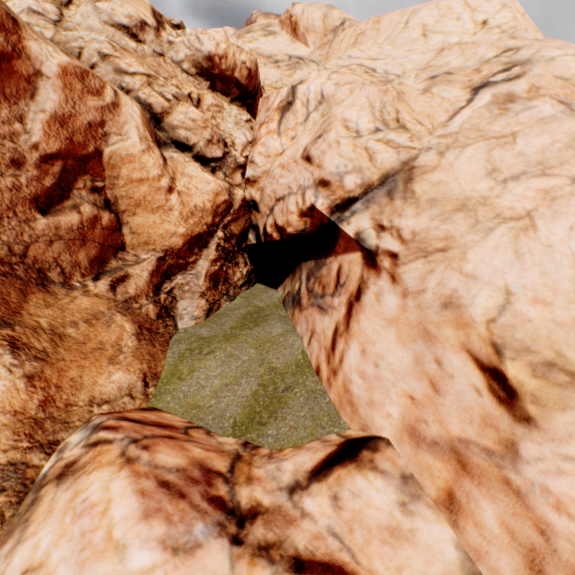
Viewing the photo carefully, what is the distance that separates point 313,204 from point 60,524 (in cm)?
878

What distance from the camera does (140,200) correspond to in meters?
8.86

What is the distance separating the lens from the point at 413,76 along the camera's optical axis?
10299mm

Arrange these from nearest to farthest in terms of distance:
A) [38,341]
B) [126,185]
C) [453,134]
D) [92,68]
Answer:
1. [38,341]
2. [453,134]
3. [126,185]
4. [92,68]

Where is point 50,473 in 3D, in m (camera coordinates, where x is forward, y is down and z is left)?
(5.67, 3.52, 4.46)

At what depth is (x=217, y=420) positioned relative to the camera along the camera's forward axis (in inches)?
318

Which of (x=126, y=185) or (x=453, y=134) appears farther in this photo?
(x=126, y=185)

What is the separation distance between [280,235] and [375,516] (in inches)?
331

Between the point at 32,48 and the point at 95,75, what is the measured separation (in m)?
1.30

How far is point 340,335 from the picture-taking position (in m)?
8.29

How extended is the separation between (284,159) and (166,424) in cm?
879

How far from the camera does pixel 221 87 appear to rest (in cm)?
1228

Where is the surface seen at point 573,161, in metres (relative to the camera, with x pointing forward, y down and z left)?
(6.20, -2.63, -5.98)

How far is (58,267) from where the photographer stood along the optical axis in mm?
7557

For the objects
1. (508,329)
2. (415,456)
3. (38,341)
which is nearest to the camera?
(508,329)

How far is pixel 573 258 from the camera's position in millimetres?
5126

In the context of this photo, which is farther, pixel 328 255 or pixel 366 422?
pixel 328 255

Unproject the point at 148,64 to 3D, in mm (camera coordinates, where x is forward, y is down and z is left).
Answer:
(10244, -7525, 4705)

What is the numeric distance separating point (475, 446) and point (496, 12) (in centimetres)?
1715

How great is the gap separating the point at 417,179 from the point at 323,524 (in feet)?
24.5

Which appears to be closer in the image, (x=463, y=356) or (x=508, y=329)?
(x=508, y=329)

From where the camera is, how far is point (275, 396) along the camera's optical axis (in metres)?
8.49

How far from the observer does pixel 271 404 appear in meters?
8.27
